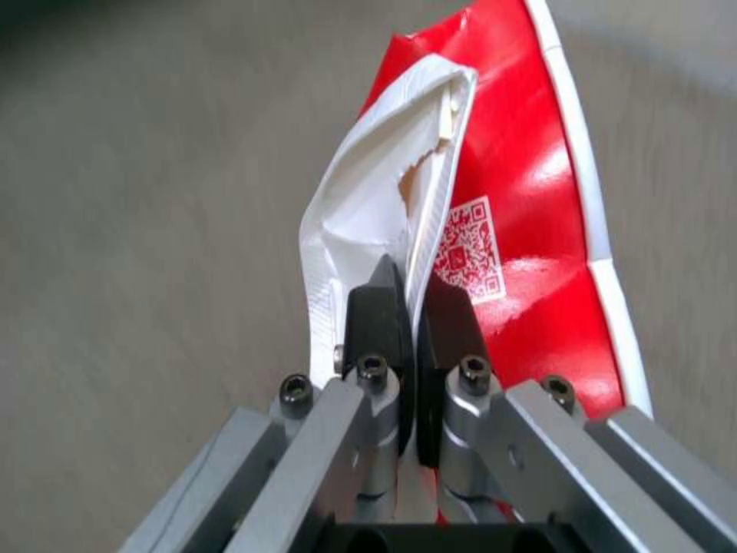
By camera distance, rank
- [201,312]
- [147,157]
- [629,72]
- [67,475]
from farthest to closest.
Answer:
[629,72], [147,157], [201,312], [67,475]

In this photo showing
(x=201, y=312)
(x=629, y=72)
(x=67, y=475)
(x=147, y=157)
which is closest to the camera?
(x=67, y=475)

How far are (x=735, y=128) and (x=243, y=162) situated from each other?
0.642 m

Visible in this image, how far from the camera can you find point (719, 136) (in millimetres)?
489

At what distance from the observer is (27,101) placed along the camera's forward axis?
40.3cm

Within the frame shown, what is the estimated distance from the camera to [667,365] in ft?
1.011

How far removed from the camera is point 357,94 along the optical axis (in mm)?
469

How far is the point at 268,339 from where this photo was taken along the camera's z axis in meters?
0.294

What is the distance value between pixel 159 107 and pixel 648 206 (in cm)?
55.6

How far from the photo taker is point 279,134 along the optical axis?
0.422 metres

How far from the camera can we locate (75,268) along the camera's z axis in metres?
0.316

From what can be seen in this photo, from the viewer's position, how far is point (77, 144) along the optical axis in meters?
0.387

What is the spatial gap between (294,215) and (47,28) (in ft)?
1.131

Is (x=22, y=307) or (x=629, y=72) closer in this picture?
(x=22, y=307)

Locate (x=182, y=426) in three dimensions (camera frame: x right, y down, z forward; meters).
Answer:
(-0.130, 0.078, 0.259)

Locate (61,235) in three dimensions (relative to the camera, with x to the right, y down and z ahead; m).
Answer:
(-0.275, -0.028, 0.332)

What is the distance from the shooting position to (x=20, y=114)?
1.295 feet

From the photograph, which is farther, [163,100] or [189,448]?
[163,100]

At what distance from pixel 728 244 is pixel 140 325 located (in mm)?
569

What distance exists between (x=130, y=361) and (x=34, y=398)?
0.199ft

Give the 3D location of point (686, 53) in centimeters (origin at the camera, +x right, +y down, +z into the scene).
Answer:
(45.4, -23.9, 52.4)

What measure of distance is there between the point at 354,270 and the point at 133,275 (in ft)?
0.825

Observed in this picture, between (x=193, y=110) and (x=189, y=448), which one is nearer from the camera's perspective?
(x=189, y=448)
